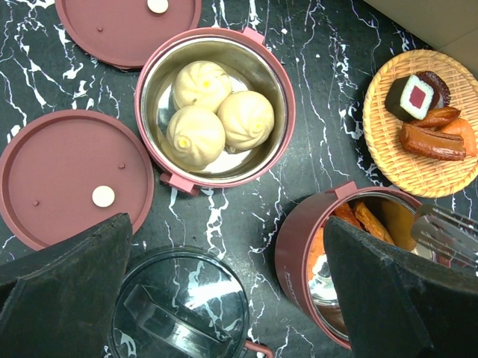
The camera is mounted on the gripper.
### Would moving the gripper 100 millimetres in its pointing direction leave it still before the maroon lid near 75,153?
Yes.

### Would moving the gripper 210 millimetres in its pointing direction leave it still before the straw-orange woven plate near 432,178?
No.

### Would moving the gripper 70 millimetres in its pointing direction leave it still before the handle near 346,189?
Yes.

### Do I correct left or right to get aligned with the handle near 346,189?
Looks like right.

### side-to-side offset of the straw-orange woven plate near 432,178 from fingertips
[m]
About 0.244 metres right.

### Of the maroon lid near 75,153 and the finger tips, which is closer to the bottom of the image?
The finger tips are closer to the bottom edge than the maroon lid near 75,153.

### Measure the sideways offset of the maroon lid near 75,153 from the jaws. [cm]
It comes to 15.2 centimetres left.

